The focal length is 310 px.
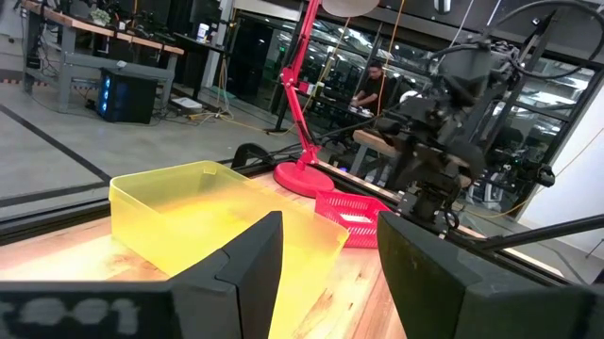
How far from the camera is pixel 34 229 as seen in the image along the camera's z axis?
319 millimetres

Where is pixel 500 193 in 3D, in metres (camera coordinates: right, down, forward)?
(2.138, 0.224, 3.299)

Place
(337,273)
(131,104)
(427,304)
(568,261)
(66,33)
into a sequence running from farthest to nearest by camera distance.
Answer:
(568,261) > (131,104) > (66,33) > (337,273) > (427,304)

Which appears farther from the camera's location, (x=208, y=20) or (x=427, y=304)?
(x=208, y=20)

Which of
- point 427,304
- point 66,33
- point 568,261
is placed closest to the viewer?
point 427,304

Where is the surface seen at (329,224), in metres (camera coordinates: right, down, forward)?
(0.036, 0.072, 0.424)

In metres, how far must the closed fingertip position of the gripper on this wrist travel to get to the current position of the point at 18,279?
0.311

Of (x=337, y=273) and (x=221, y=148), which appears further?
(x=221, y=148)

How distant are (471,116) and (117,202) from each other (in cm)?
53.9

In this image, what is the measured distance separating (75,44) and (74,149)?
1.181m

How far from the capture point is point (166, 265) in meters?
0.320

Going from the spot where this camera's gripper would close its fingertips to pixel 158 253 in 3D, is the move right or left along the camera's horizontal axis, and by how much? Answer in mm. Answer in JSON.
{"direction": "left", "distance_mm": 164}

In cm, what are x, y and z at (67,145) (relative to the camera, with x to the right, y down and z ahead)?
(-165.0, -19.2, 210.9)

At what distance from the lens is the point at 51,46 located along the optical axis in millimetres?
2718

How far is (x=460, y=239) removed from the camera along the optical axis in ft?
2.295

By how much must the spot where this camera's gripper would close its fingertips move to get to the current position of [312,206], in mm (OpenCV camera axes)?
(8, 50, 518)

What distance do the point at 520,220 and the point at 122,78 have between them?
14.592 feet

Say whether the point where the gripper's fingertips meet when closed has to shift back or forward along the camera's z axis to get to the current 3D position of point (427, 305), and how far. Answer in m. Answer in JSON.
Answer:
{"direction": "back", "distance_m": 0.037}

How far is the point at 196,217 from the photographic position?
440 millimetres

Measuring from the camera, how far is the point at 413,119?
1.520 feet

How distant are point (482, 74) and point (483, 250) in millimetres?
441

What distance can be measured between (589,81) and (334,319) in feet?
13.524

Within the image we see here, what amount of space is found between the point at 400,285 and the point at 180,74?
166.03 inches

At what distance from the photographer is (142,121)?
303.2cm

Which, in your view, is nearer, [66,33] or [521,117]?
[66,33]

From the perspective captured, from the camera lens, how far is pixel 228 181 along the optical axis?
477mm

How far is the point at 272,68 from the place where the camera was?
4.340m
